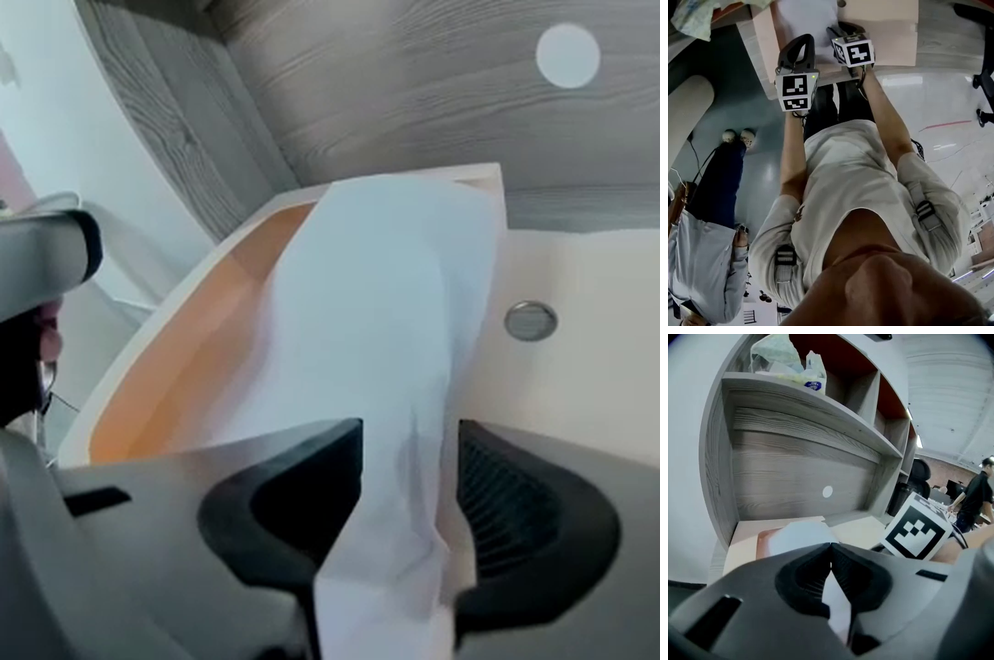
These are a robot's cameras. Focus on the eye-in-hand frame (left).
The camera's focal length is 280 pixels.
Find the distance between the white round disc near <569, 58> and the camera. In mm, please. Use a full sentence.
The white round disc near <569, 58> sits 87 millimeters from the camera.
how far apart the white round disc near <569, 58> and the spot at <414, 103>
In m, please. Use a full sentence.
As the crow flies, the white round disc near <569, 58> to the spot at <414, 103> is 0.132 meters.
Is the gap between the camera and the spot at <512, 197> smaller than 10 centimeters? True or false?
False.
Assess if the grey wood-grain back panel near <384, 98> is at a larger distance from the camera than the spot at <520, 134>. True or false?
True.
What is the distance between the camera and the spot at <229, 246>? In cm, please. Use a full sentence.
The camera is separated from the spot at <229, 246> by 22.9 centimeters.
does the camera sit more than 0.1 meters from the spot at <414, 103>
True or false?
True.
